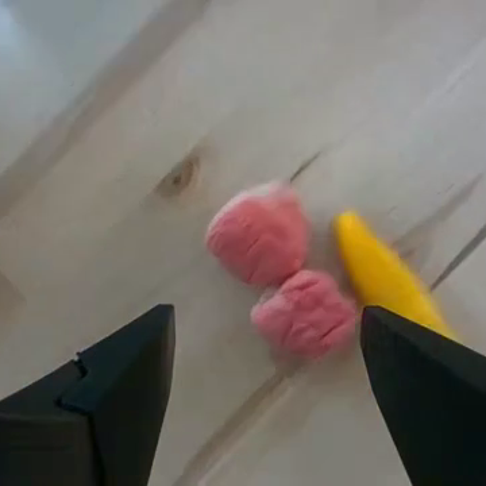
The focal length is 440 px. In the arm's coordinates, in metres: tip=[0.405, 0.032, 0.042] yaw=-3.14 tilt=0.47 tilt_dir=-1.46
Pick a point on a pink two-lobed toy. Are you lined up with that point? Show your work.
Pink two-lobed toy: pixel (281, 276)
Spot straight below the gripper: (268, 320)
Gap right in the image ~ 0.005 m
Gap up in the image ~ 0.013 m
Image right, in the arm's axes = (cos(yaw), sin(yaw)) = (cos(-3.14), sin(-3.14)) = (-1.000, -0.002)
Image up, in the arm's axes = (-sin(yaw), cos(yaw)) = (0.002, -1.000)
Move = gap right * image right + gap up * image up = 0.005 * (-1.000, -0.002) + 0.013 * (0.002, -1.000) = (-0.005, -0.013) m
New position = tip + move = (0.405, 0.032) + (-0.005, -0.013) = (0.400, 0.019) m
Length of the move = sqrt((-0.005)**2 + (-0.013)**2) = 0.014 m
Lined up (within 0.02 m)? 0.014 < 0.02, so yes
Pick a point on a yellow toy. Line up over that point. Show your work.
Yellow toy: pixel (386, 274)
Spot straight below the gripper: (268, 320)
Gap right in the image ~ 0.036 m
Gap up in the image ~ 0.013 m
Image right, in the arm's axes = (cos(yaw), sin(yaw)) = (cos(-3.14), sin(-3.14)) = (-1.000, -0.002)
Image up, in the arm's axes = (-sin(yaw), cos(yaw)) = (0.002, -1.000)
Move = gap right * image right + gap up * image up = 0.036 * (-1.000, -0.002) + 0.013 * (0.002, -1.000) = (-0.036, -0.013) m
New position = tip + move = (0.405, 0.032) + (-0.036, -0.013) = (0.369, 0.019) m
Length of the move = sqrt((-0.036)**2 + (-0.013)**2) = 0.038 m
Lined up to begin with (within 0.02 m)? 0.038 >= 0.02, so no
